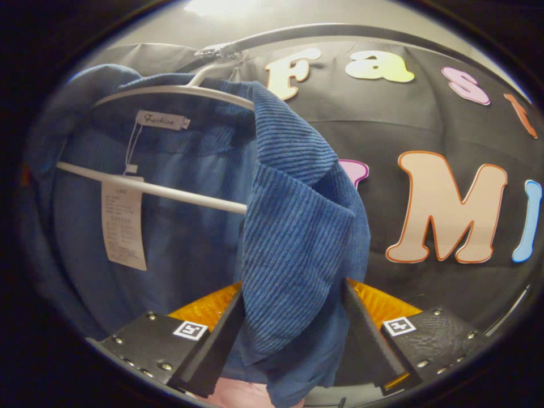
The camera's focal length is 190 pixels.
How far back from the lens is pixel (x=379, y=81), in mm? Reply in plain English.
Pixel (x=379, y=81) appears at a camera distance of 381 mm.
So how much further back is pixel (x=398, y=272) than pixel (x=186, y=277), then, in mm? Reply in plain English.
Along the depth axis, pixel (x=398, y=272) lies beyond pixel (x=186, y=277) by 224 mm.
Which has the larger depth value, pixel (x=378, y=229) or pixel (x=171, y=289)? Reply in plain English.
Given pixel (x=378, y=229) and pixel (x=171, y=289), the farther one from the lens is pixel (x=378, y=229).
